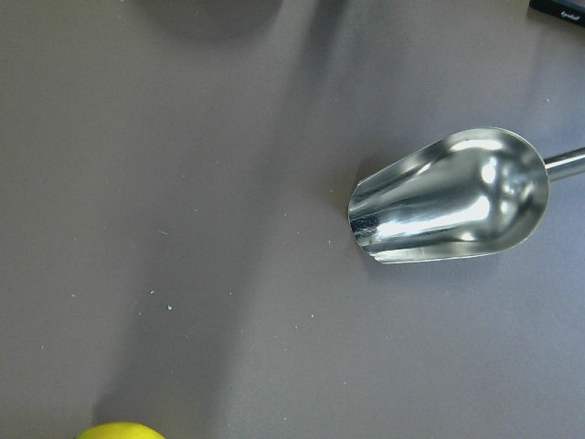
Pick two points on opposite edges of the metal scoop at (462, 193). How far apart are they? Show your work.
True size ≈ 14.9 cm
Endpoints: (349, 204), (547, 186)
Size in the image = √((547 − 349)² + (204 − 186)²) = 199 px
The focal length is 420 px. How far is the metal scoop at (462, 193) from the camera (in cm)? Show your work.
Distance from the camera = focal length × true size / size in the image = 420 × 14.9 / 199 = 31.4 cm
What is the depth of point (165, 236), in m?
0.35
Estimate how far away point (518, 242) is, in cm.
32.3
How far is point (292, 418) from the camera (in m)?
0.34
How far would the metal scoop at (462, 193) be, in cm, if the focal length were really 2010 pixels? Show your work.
Distance from the camera = focal length × true size / size in the image = 2010 × 14.9 / 199 = 150.5 cm
